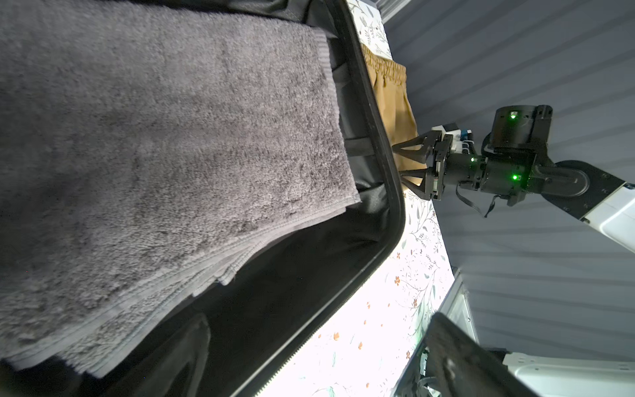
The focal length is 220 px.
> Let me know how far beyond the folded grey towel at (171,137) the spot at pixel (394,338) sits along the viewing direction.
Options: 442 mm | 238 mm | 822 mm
238 mm
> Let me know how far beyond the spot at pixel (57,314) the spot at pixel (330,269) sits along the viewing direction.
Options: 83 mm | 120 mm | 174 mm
120 mm
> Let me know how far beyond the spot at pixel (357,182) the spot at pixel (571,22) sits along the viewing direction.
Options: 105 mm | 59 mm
105 mm
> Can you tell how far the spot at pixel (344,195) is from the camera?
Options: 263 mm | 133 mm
263 mm
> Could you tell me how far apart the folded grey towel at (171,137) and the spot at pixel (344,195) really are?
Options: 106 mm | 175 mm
175 mm
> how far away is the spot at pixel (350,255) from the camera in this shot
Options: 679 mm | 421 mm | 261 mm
261 mm
